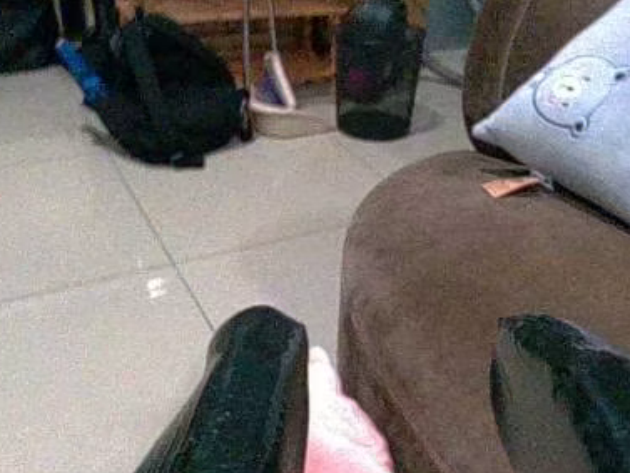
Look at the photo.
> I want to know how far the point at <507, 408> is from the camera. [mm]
99
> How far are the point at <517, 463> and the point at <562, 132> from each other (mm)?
579
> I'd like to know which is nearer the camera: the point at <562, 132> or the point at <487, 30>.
point at <562, 132>
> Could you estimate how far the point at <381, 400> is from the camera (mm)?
528
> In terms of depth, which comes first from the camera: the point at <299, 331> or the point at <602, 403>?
point at <602, 403>
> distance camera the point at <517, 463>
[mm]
94
